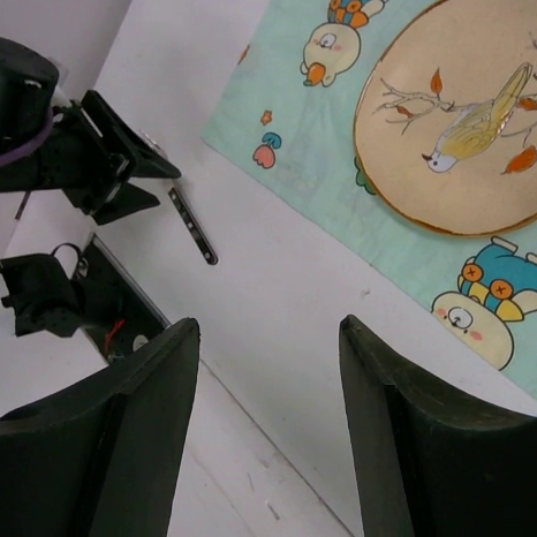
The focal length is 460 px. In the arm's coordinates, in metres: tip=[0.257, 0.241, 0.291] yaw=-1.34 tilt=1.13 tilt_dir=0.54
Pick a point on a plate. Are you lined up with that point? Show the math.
Plate: pixel (496, 99)
Going straight down, the gripper lands at: (461, 328)
Error right in the image ≈ 0.044 m
Error up in the image ≈ 0.179 m
Image right, in the arm's axes = (cos(yaw), sin(yaw)) = (cos(-1.34), sin(-1.34)) = (0.229, -0.973)
Image up, in the arm's axes = (-sin(yaw), cos(yaw)) = (0.973, 0.229)
Move = error right * image right + error up * image up = 0.044 * (0.229, -0.973) + 0.179 * (0.973, 0.229) = (0.184, -0.002) m
New position = tip + move = (0.257, 0.241) + (0.184, -0.002) = (0.441, 0.239) m
Distance to move = sqrt(0.184^2 + (-0.002)^2) = 0.184 m
Lined up (within 0.02 m)? 0.184 >= 0.02, so no
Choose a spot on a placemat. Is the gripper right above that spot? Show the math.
Placemat: pixel (280, 121)
Going straight down, the gripper lands at: (461, 328)
Error right in the image ≈ -0.166 m
Error up in the image ≈ 0.222 m
Image right, in the arm's axes = (cos(yaw), sin(yaw)) = (cos(-1.34), sin(-1.34)) = (0.229, -0.973)
Image up, in the arm's axes = (-sin(yaw), cos(yaw)) = (0.973, 0.229)
Move = error right * image right + error up * image up = -0.166 * (0.229, -0.973) + 0.222 * (0.973, 0.229) = (0.178, 0.212) m
New position = tip + move = (0.257, 0.241) + (0.178, 0.212) = (0.435, 0.453) m
Distance to move = sqrt(0.178^2 + 0.212^2) = 0.277 m
Lined up (within 0.02 m)? 0.277 >= 0.02, so no
